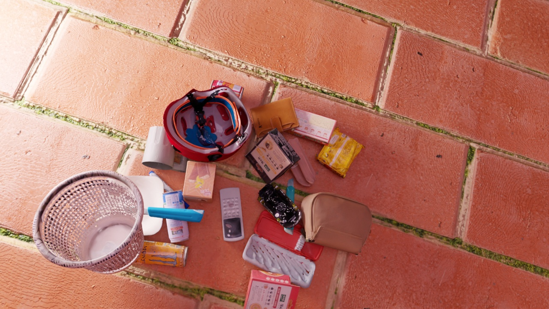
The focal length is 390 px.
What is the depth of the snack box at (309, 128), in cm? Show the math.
Endpoints: (294, 109), (336, 122)
Real size: about 13.1 cm
Size in the image = sqrt((336 - 294)^2 + (122 - 109)^2) = 44 px
Depth = focal length * real size / size in the image = 390 * 13.1 / 44 = 116.1 cm
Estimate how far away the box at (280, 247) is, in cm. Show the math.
Endpoints: (249, 237), (315, 268)
Real size: about 19.9 cm
Size in the image = sqrt((315 - 249)^2 + (268 - 237)^2) = 73 px
Depth = focal length * real size / size in the image = 390 * 19.9 / 73 = 106.3 cm
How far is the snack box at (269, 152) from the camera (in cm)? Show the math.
Endpoints: (255, 170), (288, 143)
Real size: about 12.3 cm
Size in the image = sqrt((288 - 255)^2 + (170 - 143)^2) = 43 px
Depth = focal length * real size / size in the image = 390 * 12.3 / 43 = 111.6 cm
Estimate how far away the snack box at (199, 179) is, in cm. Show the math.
Endpoints: (201, 162), (196, 201)
Real size: about 10.7 cm
Size in the image = sqrt((201 - 196)^2 + (201 - 162)^2) = 39 px
Depth = focal length * real size / size in the image = 390 * 10.7 / 39 = 107.0 cm
